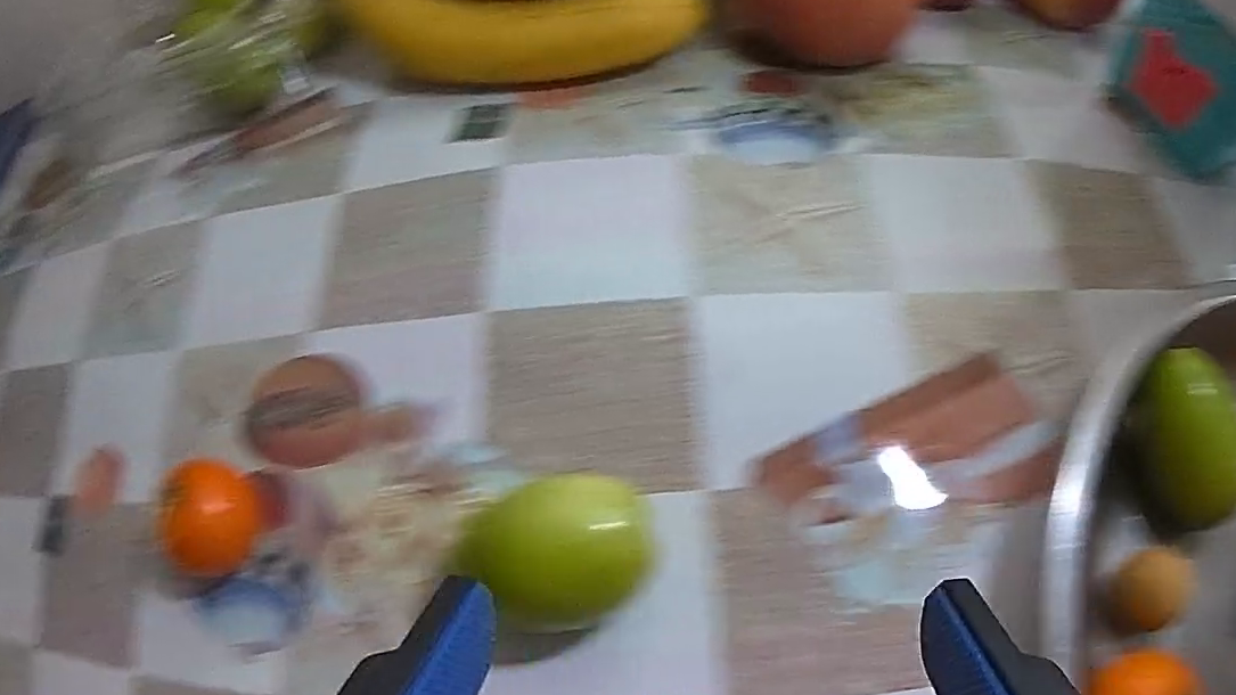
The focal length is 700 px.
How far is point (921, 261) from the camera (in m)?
0.228
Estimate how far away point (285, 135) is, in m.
0.262
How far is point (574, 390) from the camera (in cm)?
20.8
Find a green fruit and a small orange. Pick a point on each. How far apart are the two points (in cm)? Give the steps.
Green fruit: pixel (563, 548), depth: about 15.7 cm
Small orange: pixel (207, 517), depth: about 16.5 cm
Gap in the image plane: about 11.2 cm
Depth gap = 16.5 - 15.7 = 0.8 cm
Distance = sqrt(gap in the image plane^2 + depth gap^2) = sqrt(11.2^2 + 0.8^2) = 11.2 cm
